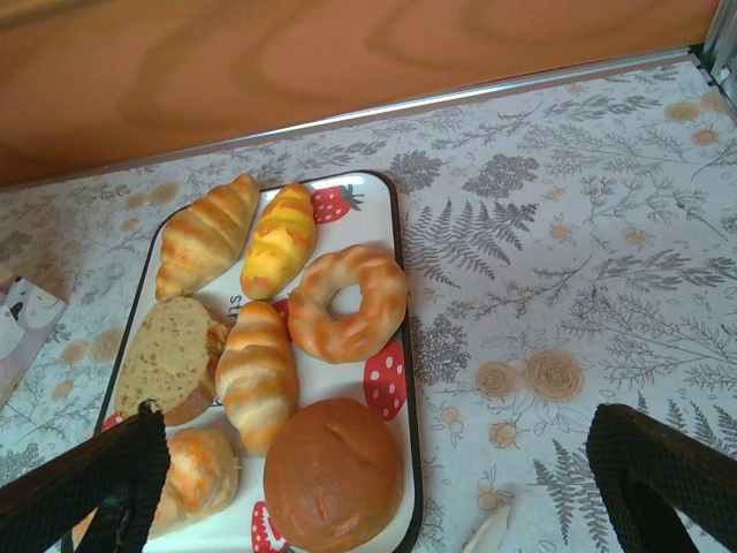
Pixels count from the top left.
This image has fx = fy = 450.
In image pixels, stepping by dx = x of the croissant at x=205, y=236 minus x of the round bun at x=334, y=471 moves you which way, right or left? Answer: Left.
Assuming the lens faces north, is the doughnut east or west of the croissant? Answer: East.
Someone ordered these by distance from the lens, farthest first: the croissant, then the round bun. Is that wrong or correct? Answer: Correct.
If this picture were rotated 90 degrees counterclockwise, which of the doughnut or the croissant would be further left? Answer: The croissant.
